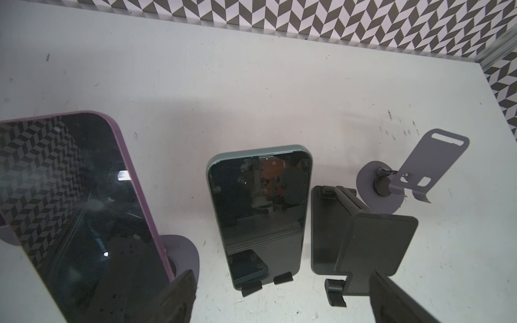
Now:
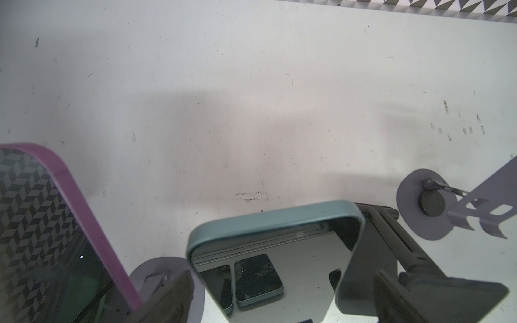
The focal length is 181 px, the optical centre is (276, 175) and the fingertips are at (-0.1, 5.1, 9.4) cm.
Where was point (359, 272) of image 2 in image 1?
[327, 242]
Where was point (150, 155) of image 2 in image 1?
[150, 151]
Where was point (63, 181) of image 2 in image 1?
[119, 137]
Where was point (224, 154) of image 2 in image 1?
[215, 150]
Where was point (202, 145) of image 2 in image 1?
[196, 142]
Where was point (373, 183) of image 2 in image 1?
[338, 172]
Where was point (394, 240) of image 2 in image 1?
[348, 203]
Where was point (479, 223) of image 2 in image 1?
[412, 193]
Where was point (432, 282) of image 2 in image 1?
[368, 216]
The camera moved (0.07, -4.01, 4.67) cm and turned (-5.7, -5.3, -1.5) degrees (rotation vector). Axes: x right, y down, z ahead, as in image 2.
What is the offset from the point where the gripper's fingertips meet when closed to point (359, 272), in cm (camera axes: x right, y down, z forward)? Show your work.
Match in image 1: (327, 242)
Lens distortion: small
Corrected for the turn = (327, 242) rotated by (5.7, 5.3, 1.5) degrees = (342, 225)
Disparity in y = 225 - 272 = -47 px
Pixels from centre = 225 - 175 = 50 px
Depth = (focal length · move down - pixels from centre · move ahead) / disparity = (181 · (-4.01) - 50 · 4.67) / (-47) = (-725.81 - 233.5) / (-47) = -959.31 / (-47) = 20.4 cm
Right of the camera ≈ 9.3 cm
Down from the camera ≈ 10.2 cm
From the fingertips = (right, down, depth) - fingertips = (9.3, 10.2, 20.4) - (-0.1, 5.1, 9.4) = (9.4, 5.1, 11.0) cm
Between the fingers? no
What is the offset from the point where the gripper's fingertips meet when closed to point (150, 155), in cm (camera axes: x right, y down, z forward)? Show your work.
Match in image 1: (150, 151)
Lens distortion: small
Corrected for the turn = (150, 151) rotated by (5.7, 5.3, 1.5) degrees = (172, 131)
Disparity in y = 131 - 155 = -24 px
Pixels from centre = 131 - 175 = -44 px
Depth = (focal length · move down - pixels from centre · move ahead) / disparity = (181 · (-4.01) - (-44) · 4.67) / (-24) = (-725.81 - (-205.48)) / (-24) = -520.33 / (-24) = 21.7 cm
Right of the camera ≈ -15.3 cm
Down from the camera ≈ -2.2 cm
From the fingertips = (right, down, depth) - fingertips = (-15.3, -2.2, 21.7) - (-0.1, 5.1, 9.4) = (-15.2, -7.3, 12.3) cm
Between the fingers? no
